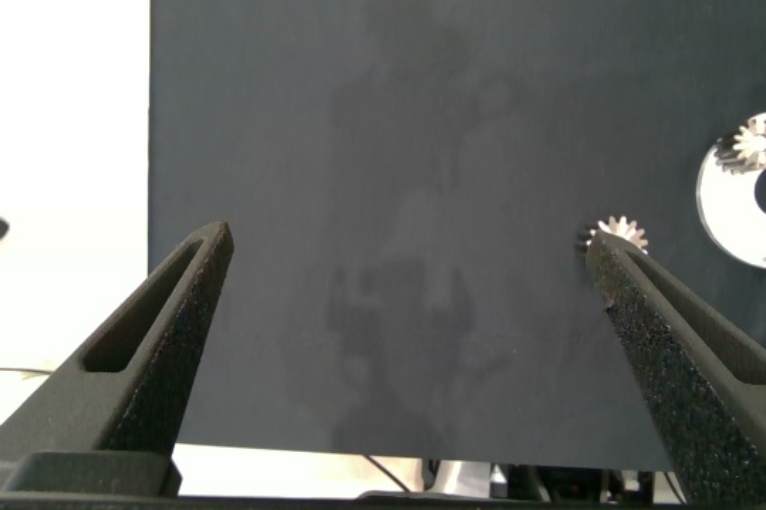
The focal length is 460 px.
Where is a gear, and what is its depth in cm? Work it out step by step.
Pixel: (749, 148)
Edge pixels: (739, 128), (764, 168)
Size in the image = √((764 - 739)² + (168 - 128)²) = 47 px
Actual size ≈ 3.9 cm
Distance = focal length · actual size / size in the image = 460 · 3.9 / 47 = 38.2 cm
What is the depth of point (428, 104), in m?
0.431
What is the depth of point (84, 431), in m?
0.065
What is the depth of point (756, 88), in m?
0.412
